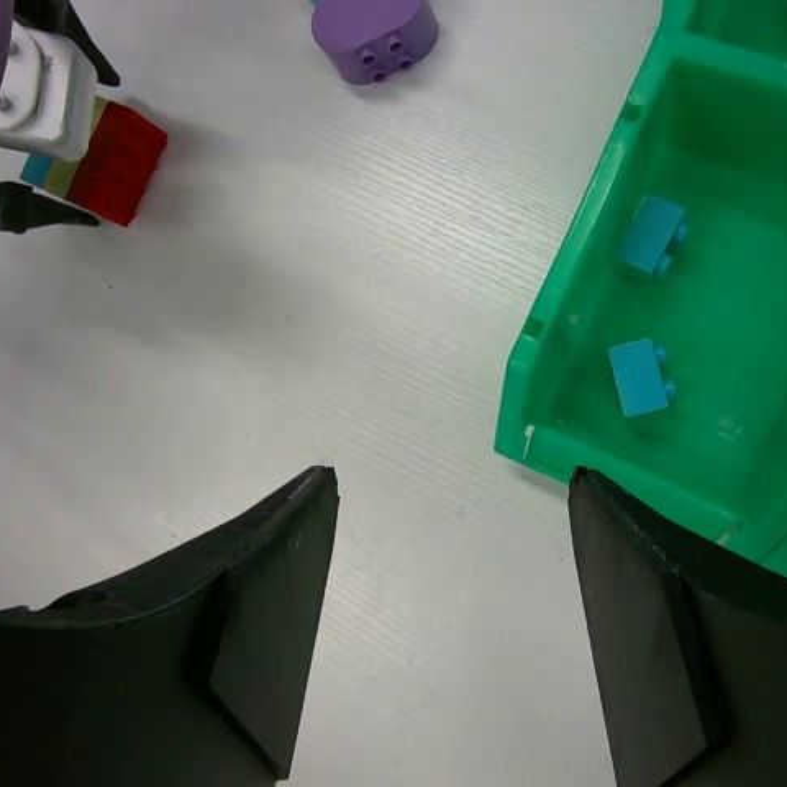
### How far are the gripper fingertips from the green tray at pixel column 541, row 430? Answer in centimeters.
13.3

